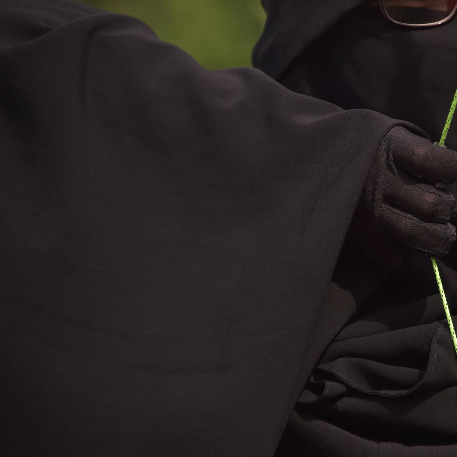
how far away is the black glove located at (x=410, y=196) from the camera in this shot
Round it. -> Its depth is about 0.83 metres.
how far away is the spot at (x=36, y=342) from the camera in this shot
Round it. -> Its depth is about 0.80 metres.
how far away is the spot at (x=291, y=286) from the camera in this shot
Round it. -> Its depth is about 0.82 metres.
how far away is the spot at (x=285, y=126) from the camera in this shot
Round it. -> Its depth is about 0.88 metres.
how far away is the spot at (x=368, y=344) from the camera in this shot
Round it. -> Its depth is about 0.88 metres.
